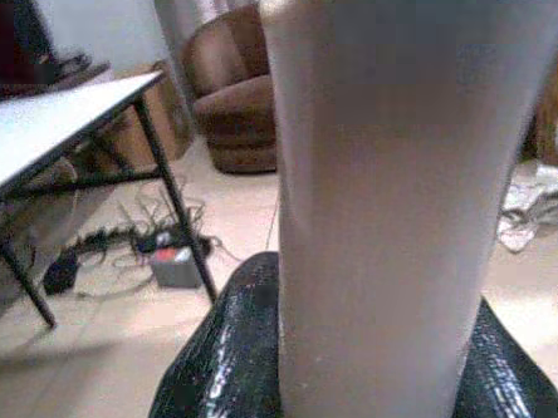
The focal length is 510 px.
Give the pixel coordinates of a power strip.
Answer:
(165, 261)

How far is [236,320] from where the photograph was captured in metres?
0.064

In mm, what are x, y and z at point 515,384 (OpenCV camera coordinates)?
(27, 20, 57)

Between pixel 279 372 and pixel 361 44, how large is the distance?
0.038 m

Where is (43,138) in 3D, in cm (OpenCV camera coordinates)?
(-38.3, -11.4, 85.2)

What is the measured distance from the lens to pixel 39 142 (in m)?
0.833

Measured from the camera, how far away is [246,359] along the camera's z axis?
0.060m

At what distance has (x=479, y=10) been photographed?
0.045 meters

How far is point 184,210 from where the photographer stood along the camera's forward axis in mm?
1217

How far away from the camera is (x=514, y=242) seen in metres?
1.319

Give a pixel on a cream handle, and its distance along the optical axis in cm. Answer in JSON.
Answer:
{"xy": [397, 175], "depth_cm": 5.1}

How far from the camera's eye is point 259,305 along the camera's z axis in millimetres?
66

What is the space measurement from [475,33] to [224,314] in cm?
4.4

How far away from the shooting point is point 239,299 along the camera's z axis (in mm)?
68

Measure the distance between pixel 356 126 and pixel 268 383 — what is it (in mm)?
31
